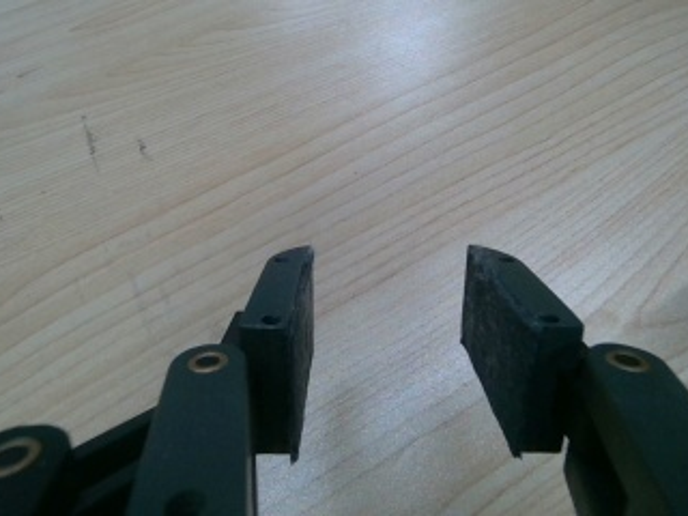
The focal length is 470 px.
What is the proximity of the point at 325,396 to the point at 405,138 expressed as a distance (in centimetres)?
11.2

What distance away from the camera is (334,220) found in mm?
177

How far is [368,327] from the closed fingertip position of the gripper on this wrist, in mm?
42

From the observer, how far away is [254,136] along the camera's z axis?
0.205m

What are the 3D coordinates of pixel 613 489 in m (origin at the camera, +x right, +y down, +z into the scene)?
(0.036, 0.031, 0.062)

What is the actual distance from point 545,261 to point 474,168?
0.047 m

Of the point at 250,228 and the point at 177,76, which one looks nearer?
the point at 250,228

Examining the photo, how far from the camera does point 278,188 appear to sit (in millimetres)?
188

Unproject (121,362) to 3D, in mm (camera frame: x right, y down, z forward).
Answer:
(-74, 35, 154)

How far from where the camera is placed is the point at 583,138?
0.189 metres

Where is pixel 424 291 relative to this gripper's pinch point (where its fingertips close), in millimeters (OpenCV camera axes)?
(18, 4, 45)

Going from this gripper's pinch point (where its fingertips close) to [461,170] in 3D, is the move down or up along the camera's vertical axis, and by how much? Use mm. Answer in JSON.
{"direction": "up", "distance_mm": 42}

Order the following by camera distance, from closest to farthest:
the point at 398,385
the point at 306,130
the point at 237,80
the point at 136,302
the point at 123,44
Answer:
the point at 398,385 → the point at 136,302 → the point at 306,130 → the point at 237,80 → the point at 123,44

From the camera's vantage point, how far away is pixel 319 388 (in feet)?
0.471

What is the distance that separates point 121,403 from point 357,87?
163mm

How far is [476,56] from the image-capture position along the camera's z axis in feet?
0.725

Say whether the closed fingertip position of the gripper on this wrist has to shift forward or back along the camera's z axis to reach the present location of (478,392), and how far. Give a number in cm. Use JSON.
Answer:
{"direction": "forward", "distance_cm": 2.5}

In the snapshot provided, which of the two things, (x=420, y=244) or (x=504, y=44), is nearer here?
(x=420, y=244)

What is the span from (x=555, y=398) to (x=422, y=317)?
0.257ft

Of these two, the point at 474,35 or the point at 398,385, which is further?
the point at 474,35

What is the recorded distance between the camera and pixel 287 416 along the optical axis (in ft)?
0.252

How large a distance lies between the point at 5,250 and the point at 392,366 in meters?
0.158

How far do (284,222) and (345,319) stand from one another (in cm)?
4.7

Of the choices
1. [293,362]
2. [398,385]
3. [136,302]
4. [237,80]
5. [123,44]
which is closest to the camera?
[293,362]

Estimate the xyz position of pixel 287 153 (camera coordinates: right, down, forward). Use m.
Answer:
(-0.024, -0.044, 0.197)

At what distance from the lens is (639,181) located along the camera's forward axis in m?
0.175

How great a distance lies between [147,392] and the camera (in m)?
0.147
